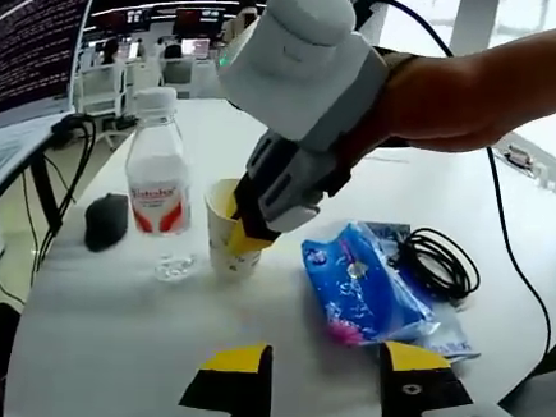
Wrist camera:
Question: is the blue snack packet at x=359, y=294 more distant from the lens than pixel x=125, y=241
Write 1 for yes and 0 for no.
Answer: 0

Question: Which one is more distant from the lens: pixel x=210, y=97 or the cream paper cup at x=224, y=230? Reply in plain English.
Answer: Of the pair pixel x=210, y=97 and the cream paper cup at x=224, y=230, the one farther out is pixel x=210, y=97.

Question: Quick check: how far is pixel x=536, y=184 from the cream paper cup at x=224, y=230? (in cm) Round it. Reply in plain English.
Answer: The direct distance between pixel x=536, y=184 and the cream paper cup at x=224, y=230 works out to 144 centimetres.

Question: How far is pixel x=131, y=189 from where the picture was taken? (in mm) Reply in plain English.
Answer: In camera coordinates, pixel x=131, y=189 has a depth of 193 millimetres.

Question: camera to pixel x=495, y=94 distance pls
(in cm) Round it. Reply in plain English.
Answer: The distance between the lens and pixel x=495, y=94 is 9 centimetres.

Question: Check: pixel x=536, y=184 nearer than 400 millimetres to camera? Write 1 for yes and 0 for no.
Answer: 0

